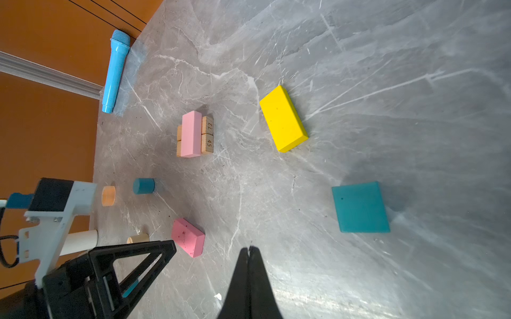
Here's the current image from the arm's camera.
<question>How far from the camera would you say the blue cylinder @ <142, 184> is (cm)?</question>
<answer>34.3cm</answer>
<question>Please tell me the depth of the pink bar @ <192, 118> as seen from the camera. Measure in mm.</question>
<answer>254mm</answer>
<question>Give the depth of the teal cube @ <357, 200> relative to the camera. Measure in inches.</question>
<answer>4.8in</answer>
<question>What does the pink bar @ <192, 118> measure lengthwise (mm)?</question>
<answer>62mm</answer>
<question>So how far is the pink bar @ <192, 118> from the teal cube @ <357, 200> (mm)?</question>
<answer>217mm</answer>
